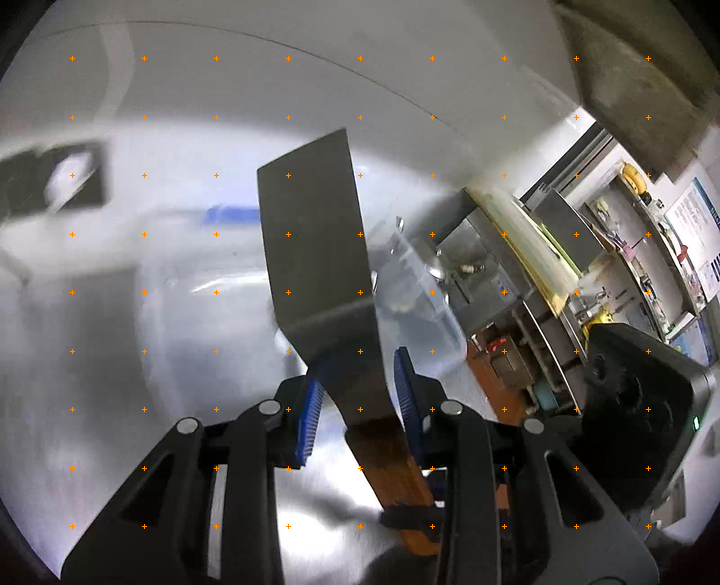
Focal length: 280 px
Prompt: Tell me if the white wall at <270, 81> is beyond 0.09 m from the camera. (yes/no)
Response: yes

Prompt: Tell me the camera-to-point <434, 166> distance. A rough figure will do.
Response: 0.48 m

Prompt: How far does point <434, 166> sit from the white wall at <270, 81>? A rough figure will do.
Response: 0.36 m

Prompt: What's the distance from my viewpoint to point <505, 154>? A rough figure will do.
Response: 0.54 m

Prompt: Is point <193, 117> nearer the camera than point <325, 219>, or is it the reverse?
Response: point <325, 219>

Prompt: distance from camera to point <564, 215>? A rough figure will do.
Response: 0.58 m

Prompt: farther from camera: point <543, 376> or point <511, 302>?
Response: point <543, 376>

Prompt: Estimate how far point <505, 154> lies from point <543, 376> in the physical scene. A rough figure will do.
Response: 2.20 m

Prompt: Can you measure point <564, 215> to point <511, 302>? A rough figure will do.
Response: 0.31 m

